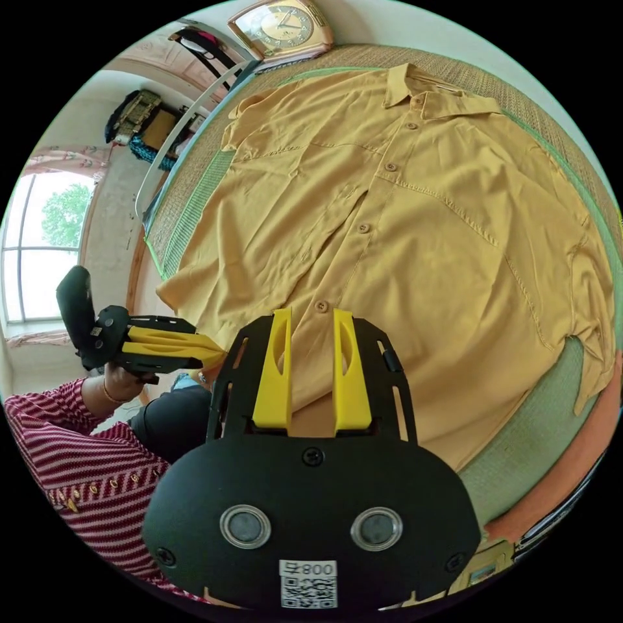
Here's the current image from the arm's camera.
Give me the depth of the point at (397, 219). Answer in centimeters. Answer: I'd say 17.0 cm.
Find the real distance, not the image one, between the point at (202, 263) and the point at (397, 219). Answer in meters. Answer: ~0.335 m
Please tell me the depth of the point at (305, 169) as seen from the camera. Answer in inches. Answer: Depth: 8.5 in.
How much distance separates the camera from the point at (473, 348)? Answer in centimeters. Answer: I'd say 14.0 cm.
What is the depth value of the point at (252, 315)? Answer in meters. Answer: Depth: 0.232 m.
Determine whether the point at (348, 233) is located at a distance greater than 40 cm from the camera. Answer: No.
